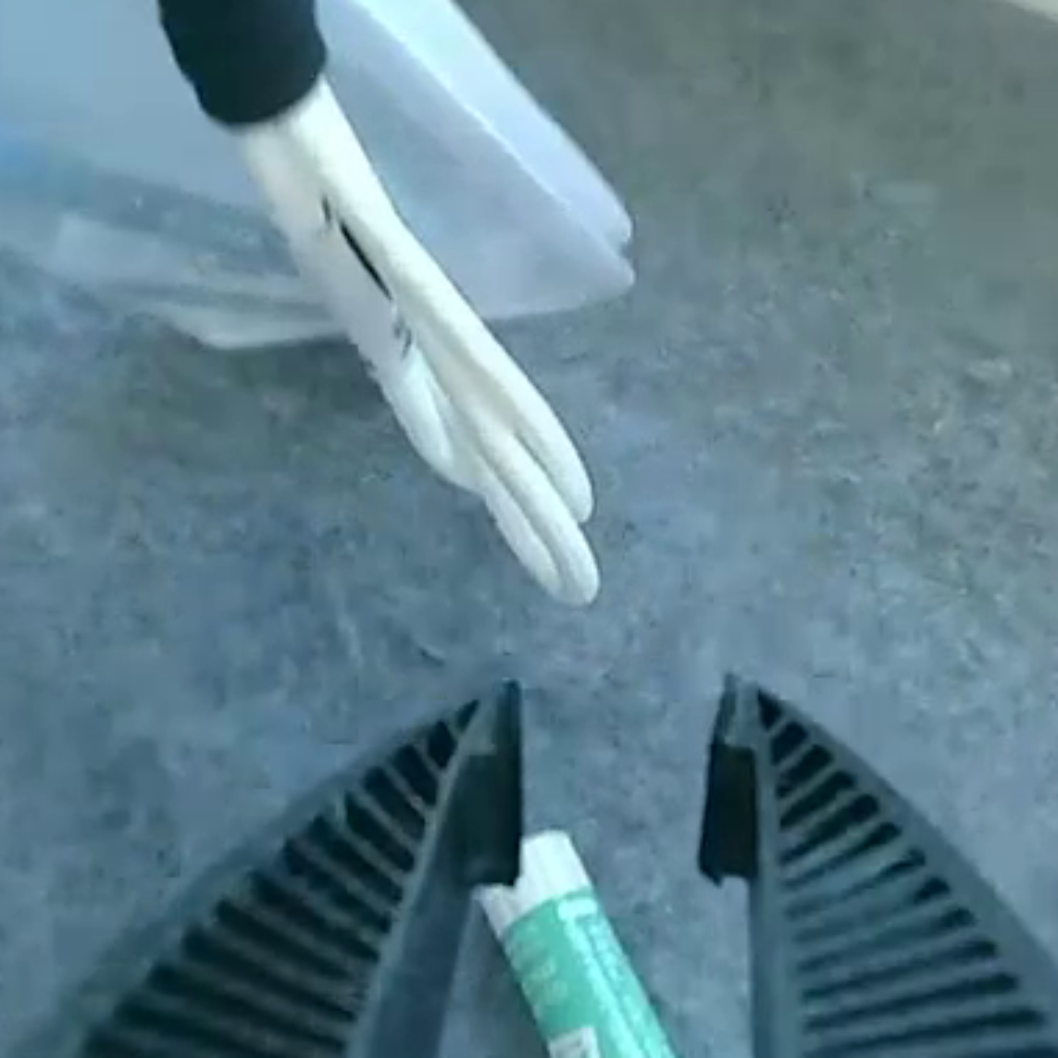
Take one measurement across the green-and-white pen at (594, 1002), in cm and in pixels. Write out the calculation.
Physical size ≈ 2.0 cm
Edge pixels: (538, 1030), (640, 980)
Size in the image = √((640 - 538)² + (1030 - 980)²) = 114 px
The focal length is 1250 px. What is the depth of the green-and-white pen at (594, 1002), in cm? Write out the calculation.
Depth = focal length × physical size / size in the image = 1250 × 2.0 / 114 = 21.9 cm
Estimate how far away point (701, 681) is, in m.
0.271
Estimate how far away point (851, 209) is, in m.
0.368
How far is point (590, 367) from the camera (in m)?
0.325
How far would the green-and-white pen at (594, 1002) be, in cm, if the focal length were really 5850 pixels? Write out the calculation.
Depth = focal length × physical size / size in the image = 5850 × 2.0 / 114 = 102.6 cm
